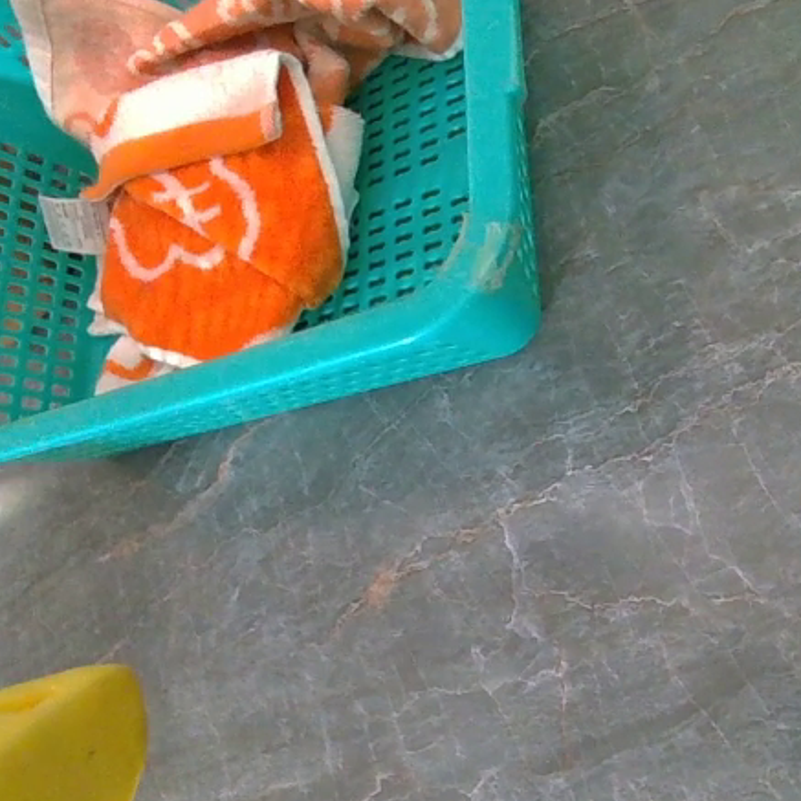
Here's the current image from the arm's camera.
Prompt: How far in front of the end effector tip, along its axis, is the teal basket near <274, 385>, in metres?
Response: 0.122

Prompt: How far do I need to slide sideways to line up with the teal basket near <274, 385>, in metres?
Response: 0.065 to the left

